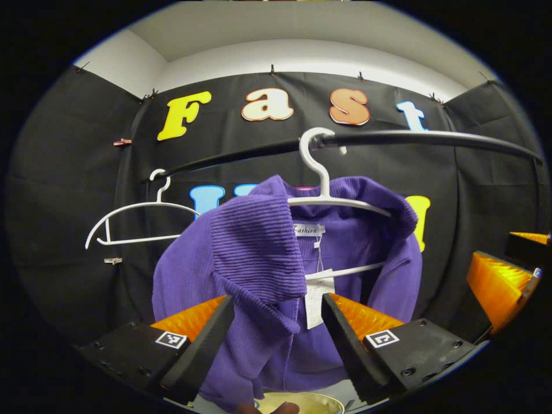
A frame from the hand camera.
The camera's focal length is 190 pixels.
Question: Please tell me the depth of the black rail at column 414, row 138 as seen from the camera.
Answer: 0.144 m.

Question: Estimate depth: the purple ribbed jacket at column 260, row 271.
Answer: 0.157 m.

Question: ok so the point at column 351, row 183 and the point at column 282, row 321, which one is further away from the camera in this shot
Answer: The point at column 351, row 183.

